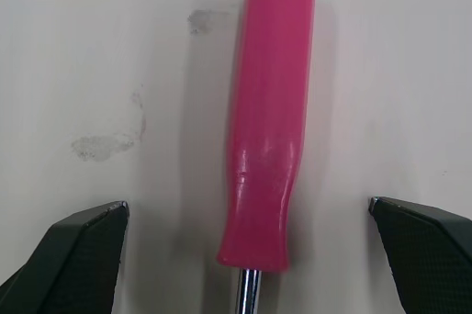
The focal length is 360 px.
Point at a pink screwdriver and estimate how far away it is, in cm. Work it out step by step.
Pixel: (267, 112)
Opposite edges: (226, 176), (294, 182)
Apparent size = sqrt((294 - 226)**2 + (182 - 176)**2) = 68 px
Real size ~ 1.7 cm
Depth = focal length * real size / apparent size = 360 * 1.7 / 68 = 9.0 cm
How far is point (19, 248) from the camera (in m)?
0.101
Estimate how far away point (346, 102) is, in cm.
10.4
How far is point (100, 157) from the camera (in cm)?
10.6
